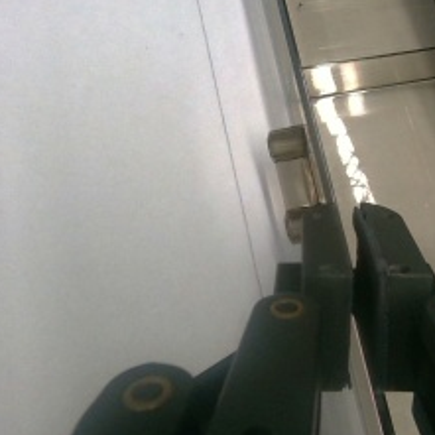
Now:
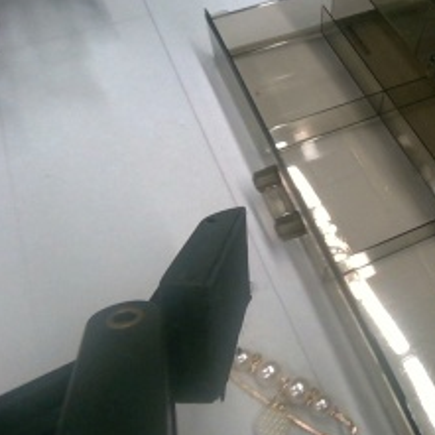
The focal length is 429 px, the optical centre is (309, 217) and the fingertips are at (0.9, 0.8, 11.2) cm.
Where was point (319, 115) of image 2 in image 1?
[379, 60]
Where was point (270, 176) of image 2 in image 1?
[295, 142]
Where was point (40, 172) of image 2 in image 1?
out of view
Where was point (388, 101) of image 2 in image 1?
out of view
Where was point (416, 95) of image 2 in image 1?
out of view
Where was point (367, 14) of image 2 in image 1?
out of view
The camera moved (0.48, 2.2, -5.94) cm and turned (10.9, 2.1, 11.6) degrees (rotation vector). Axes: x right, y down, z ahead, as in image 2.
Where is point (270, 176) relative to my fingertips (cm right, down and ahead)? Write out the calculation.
Match in image 1: (295, 142)
Lens distortion: small
Corrected for the turn = (295, 142) rotated by (-10.9, -2.1, -11.6) degrees = (273, 230)
Shift in y = 230 - 176 = 54 px
Pixels from centre = 230 - 217 = 13 px
Depth = (focal length × move down - pixels from centre × move ahead) / shift = (429 × 2.2 - 13 × (-5.94)) / 54 = (943.8 - (-77.22)) / 54 = 1021.02 / 54 = 18.9 cm
Right of the camera = (x - centre x) × depth / focal length = (270 - 309) × 18.9 / 429 = -1.7 cm
Down from the camera = (y - centre y) × depth / focal length = (176 - 217) × 18.9 / 429 = -1.8 cm
Offset = (right, down, depth) - fingertips = (-1.7, -1.8, 18.9) - (0.9, 0.8, 11.2) = (-2.6, -2.6, 7.7) cm
Would the fingertips close on that exact spot? no
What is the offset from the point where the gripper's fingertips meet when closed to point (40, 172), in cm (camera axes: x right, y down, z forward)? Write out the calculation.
Match in image 1: out of view, so can't triangulate
Estimated depth ≈ 20.2 cm
Right of the camera = (x - centre x) × depth / focal length = (40 - 309) × 20.2 / 429 = -12.7 cm
Down from the camera = (y - centre y) × depth / focal length = (172 - 217) × 20.2 / 429 = -2.1 cm
Offset = (right, down, depth) - fingertips = (-12.7, -2.1, 20.2) - (0.9, 0.8, 11.2) = (-13.6, -2.9, 9.0) cm
Would the fingertips close on that exact spot? no
